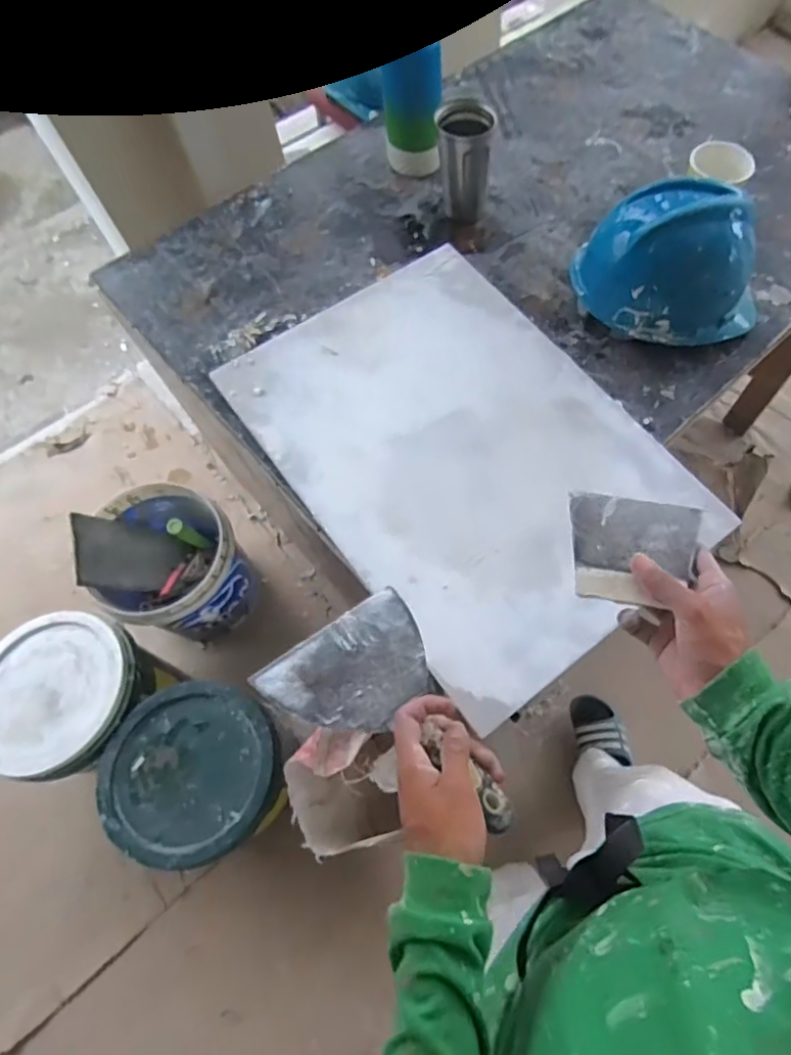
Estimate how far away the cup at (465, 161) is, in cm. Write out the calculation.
Endpoints: (471, 98), (454, 222)
Real span ≈ 18.9 cm
Apparent span = √((471 - 454)² + (222 - 98)²) = 125 px
Focal length ≈ 590 px
Depth = focal length · real span / apparent span = 590 · 18.9 / 125 = 89.2 cm
